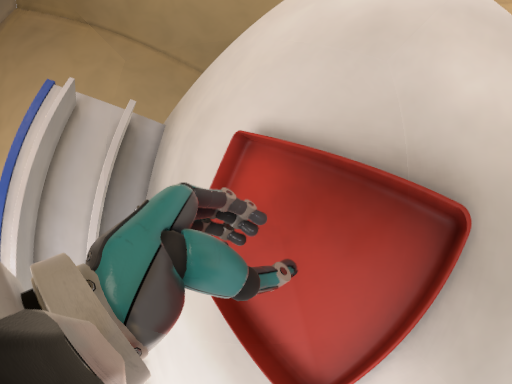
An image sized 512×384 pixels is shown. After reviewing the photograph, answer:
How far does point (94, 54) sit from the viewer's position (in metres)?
1.061

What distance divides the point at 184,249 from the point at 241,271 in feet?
0.069

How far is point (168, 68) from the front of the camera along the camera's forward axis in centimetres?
165.4

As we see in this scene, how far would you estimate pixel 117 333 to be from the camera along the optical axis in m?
0.024

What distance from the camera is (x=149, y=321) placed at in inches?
1.39

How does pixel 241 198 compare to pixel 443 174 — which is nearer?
pixel 443 174

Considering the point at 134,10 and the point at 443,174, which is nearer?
the point at 443,174

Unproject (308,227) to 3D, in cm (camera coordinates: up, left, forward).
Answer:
(-2.6, -3.9, 13.8)

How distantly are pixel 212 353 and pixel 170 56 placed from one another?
246.6cm

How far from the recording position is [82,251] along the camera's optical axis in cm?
45.5

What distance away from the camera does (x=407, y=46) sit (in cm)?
9.6

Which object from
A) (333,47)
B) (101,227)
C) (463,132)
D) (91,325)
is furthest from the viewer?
(101,227)

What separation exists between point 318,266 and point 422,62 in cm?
18.0

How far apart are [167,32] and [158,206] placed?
2.250 metres

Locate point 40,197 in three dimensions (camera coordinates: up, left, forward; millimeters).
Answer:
(-19, 732, 362)

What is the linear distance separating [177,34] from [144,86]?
649 mm

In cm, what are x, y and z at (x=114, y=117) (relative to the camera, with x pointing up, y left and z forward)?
(29.8, 56.7, 59.2)

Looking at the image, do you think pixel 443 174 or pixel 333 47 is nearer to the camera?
pixel 443 174

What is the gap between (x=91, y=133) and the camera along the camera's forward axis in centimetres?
52.3

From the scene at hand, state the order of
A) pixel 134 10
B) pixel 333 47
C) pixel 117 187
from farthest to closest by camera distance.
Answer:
1. pixel 134 10
2. pixel 117 187
3. pixel 333 47

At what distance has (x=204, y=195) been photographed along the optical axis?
0.308 ft

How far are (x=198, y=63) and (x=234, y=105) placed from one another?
83.40 inches

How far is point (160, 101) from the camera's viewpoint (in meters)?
1.578
